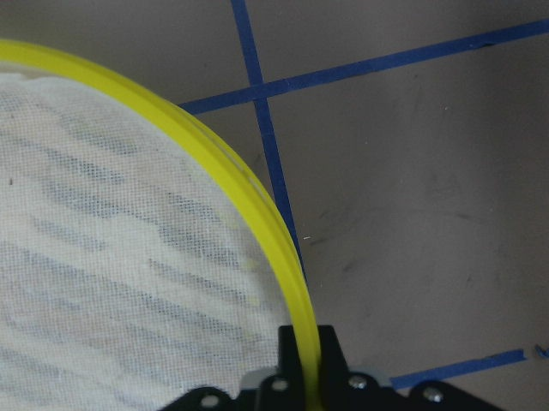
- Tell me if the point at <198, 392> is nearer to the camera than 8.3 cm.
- no
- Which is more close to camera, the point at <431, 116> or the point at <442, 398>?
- the point at <442, 398>
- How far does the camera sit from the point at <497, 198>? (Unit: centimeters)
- 29.7 cm
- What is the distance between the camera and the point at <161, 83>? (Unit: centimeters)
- 29.1 cm
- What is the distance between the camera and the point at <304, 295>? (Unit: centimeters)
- 13.1 cm
